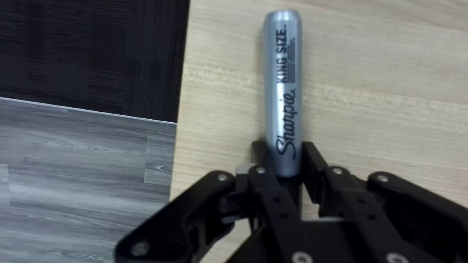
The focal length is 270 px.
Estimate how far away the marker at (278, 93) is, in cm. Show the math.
Real size ≈ 1.9 cm
Endpoints: (265, 93), (301, 93)
Size in the image = 301 − 265 = 36 px
Depth = focal length × real size ÷ size in the image = 270 × 1.9 ÷ 36 = 14.2 cm
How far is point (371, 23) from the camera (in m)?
0.155
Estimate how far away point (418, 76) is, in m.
0.163
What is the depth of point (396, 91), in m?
0.165
